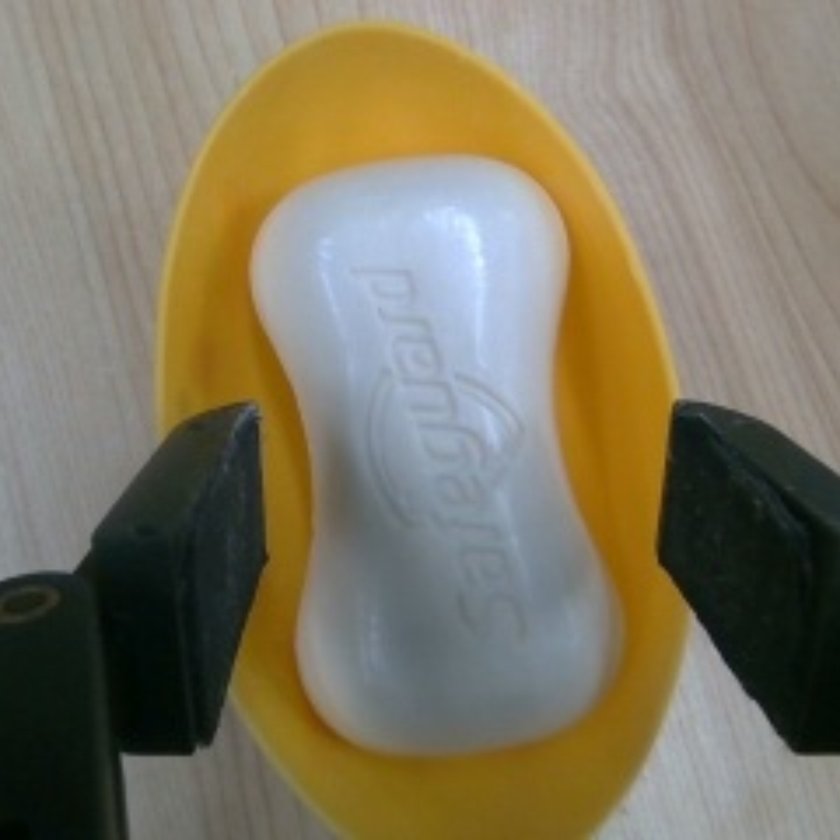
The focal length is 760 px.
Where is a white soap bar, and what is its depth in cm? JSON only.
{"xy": [446, 456], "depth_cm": 10.9}
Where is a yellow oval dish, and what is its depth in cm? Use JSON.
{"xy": [204, 351], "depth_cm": 11.0}
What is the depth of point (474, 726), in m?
0.110
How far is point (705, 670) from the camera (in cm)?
16.1
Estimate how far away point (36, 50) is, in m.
0.176
